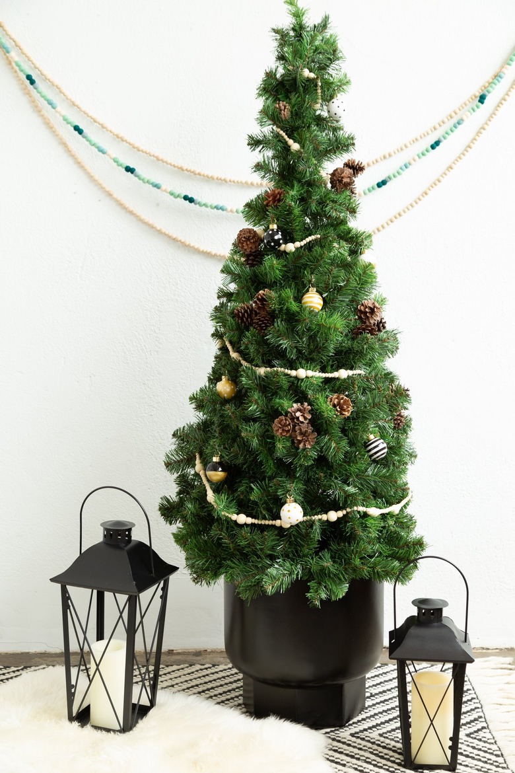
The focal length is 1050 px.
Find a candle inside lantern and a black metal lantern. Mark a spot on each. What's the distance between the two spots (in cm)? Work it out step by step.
Candle inside lantern: at (439, 722), depth: about 194.2 cm
Black metal lantern: at (130, 614), depth: about 196.9 cm
Offset in the image plane: about 61.1 cm
Depth offset = 196.9 - 194.2 = 2.7 cm
Straight-line distance = sqrt(offset in the image plane^2 + depth offset^2) = sqrt(61.1^2 + 2.7^2) = 61.2 cm
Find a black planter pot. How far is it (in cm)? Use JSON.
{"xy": [305, 651], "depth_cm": 197.7}
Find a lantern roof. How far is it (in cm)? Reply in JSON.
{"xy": [117, 567], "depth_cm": 199.8}
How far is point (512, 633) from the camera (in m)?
2.53
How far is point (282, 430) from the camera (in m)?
1.91
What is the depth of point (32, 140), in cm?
244.3
